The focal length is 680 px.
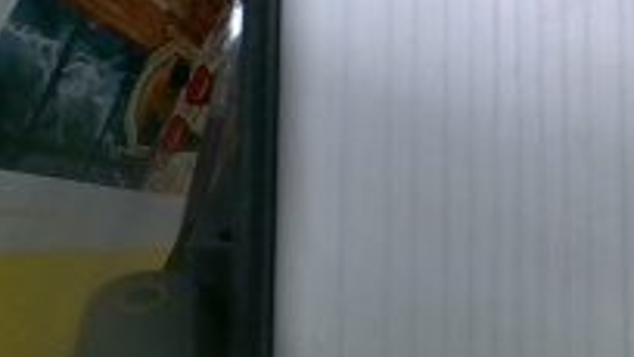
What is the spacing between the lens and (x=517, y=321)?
0.061 metres

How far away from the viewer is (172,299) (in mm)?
81

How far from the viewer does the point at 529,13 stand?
2.34 inches

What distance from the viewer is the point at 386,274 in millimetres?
61

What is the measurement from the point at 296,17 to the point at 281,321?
28 millimetres

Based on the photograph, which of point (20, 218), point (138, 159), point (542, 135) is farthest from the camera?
point (138, 159)

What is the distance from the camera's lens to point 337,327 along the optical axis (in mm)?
62

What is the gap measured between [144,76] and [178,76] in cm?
1.7

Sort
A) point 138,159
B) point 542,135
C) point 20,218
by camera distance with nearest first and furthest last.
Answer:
point 542,135, point 20,218, point 138,159

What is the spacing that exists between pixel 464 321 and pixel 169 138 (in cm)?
13.8

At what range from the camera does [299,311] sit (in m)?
0.063

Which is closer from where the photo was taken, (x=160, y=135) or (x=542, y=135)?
(x=542, y=135)

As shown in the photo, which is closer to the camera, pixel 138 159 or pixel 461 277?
pixel 461 277

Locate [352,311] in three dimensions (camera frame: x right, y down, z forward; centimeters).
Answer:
(0.3, 1.2, 6.2)

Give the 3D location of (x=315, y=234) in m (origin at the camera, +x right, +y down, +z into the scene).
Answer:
(0.000, 0.005, 0.062)

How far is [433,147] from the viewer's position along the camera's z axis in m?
0.061

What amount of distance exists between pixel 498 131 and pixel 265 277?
0.025m

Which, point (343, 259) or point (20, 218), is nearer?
point (343, 259)

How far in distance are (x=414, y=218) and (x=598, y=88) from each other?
2.0 cm

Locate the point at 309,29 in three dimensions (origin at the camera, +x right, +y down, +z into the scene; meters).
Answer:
(-0.001, -0.014, 0.061)

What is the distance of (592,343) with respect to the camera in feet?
0.197

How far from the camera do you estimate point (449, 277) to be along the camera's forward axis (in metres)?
0.061
